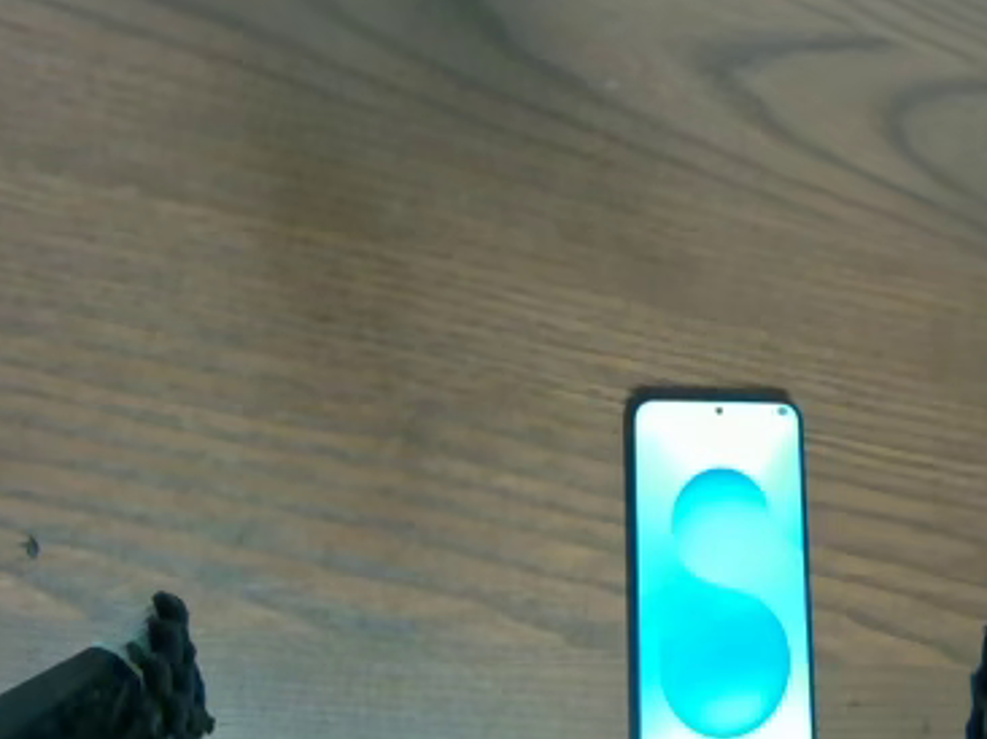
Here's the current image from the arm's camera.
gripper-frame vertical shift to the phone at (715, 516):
down by 5 inches
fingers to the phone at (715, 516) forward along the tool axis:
8 inches
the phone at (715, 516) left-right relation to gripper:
right
